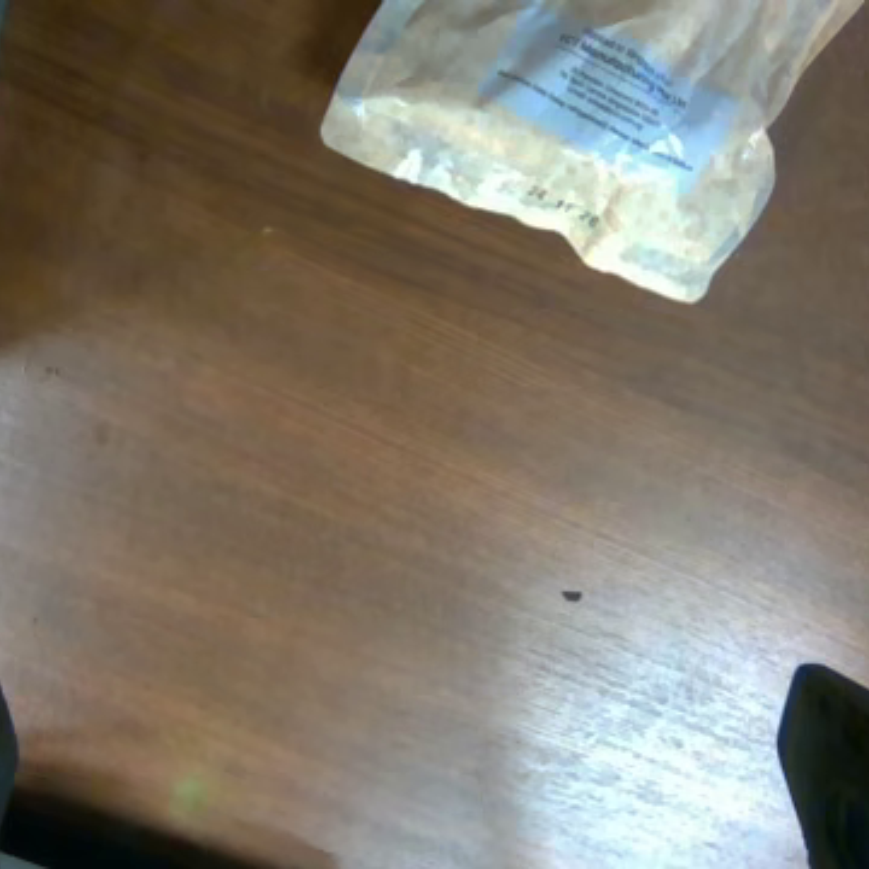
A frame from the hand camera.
Prompt: How much reach is still needed along the approach axis to get level with the bag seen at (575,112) in cm? Answer in a sentence.
Response: The approach depth from the fingertips to the bag is about 18.6 cm.

Prompt: tell me up or down in the wrist image to point at the bag
Answer in a sentence.
Response: From the wrist cam's viewpoint, getting the tool on the bag means going up.

Prompt: In this wrist-cam shot, is the bag on the left or the right side of the fingers? Answer in a sentence.
Response: Relative to the gripper, the bag is on the right.

